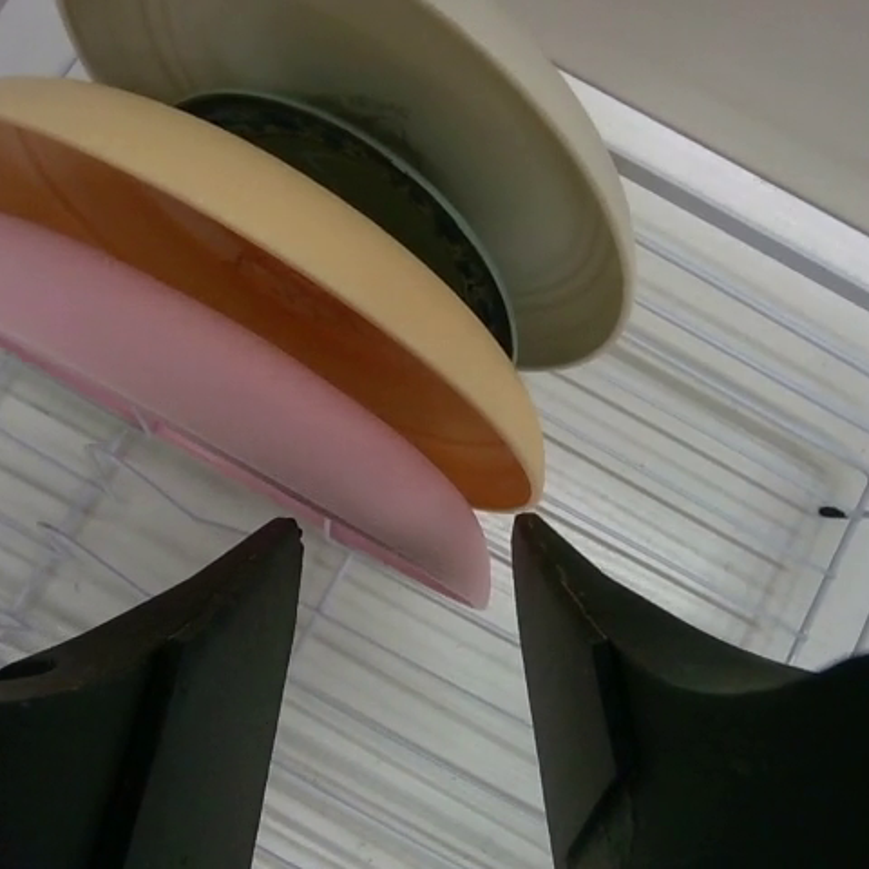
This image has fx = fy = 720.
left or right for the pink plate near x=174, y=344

I'm going with left.

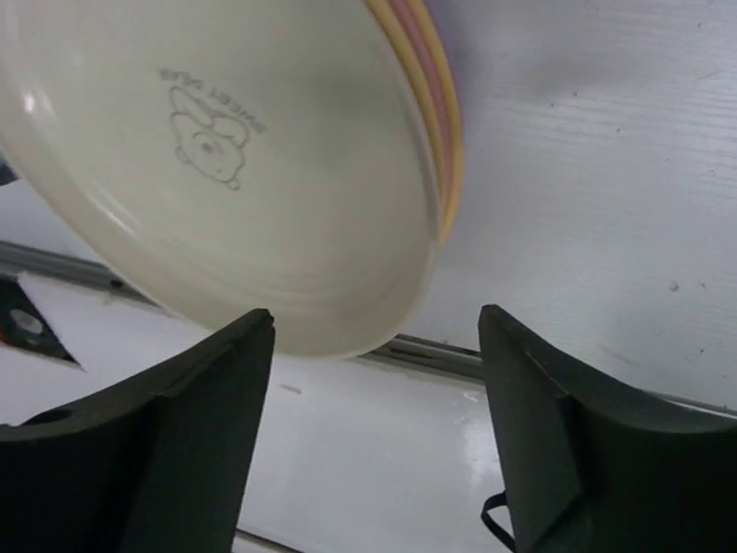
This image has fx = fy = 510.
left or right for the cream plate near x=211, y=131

I'm going with left.

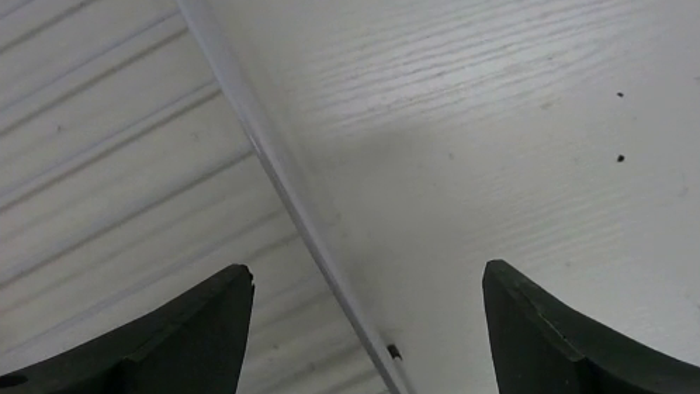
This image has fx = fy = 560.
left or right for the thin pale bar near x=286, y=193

I'm going with left.

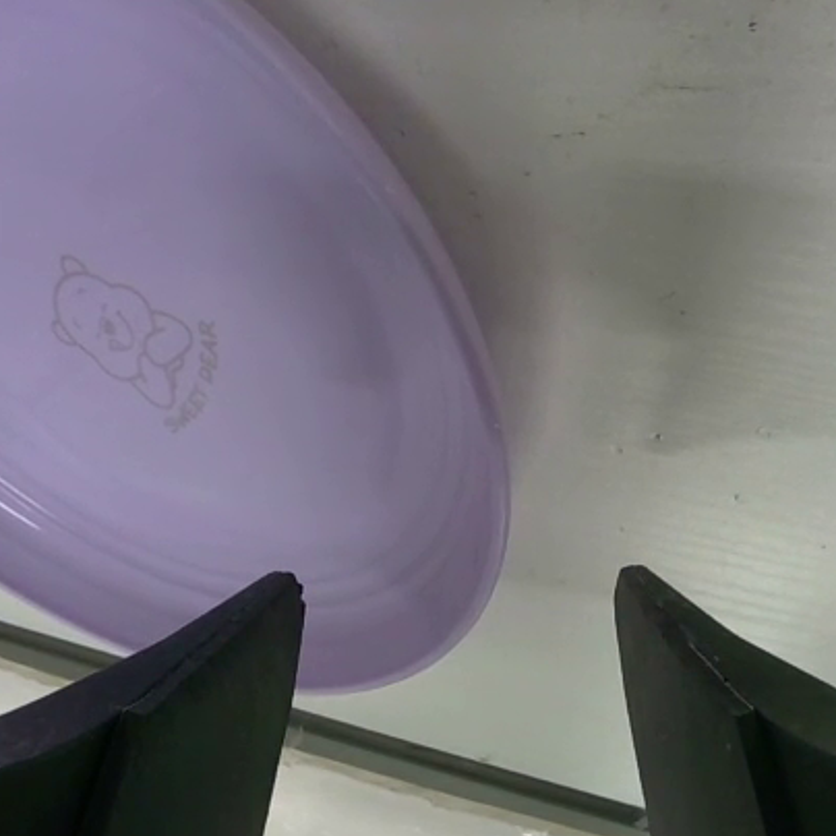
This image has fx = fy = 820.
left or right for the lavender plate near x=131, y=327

I'm going with left.

